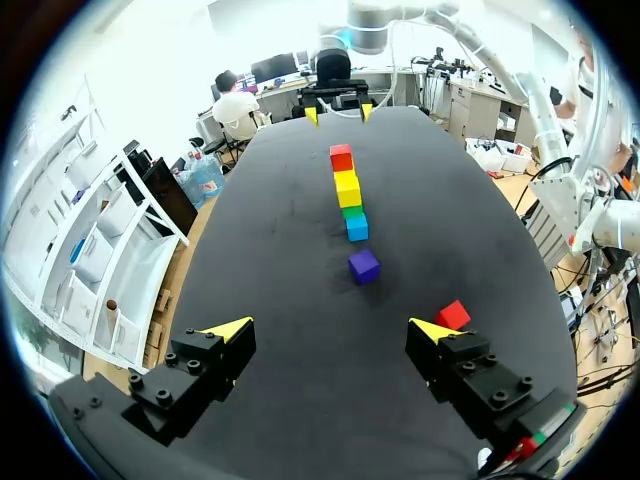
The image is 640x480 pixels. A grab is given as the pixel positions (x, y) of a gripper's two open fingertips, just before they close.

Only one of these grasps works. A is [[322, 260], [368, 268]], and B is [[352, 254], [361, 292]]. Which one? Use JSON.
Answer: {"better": "B", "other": "finger_hits_object"}

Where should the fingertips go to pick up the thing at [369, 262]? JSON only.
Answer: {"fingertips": [[345, 278], [380, 262]]}

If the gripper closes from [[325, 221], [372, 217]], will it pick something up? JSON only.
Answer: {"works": false, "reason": "misses"}

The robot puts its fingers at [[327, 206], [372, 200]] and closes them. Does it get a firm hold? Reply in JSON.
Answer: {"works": true}

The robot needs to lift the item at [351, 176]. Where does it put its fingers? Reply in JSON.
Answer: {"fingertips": [[323, 172], [364, 167]]}

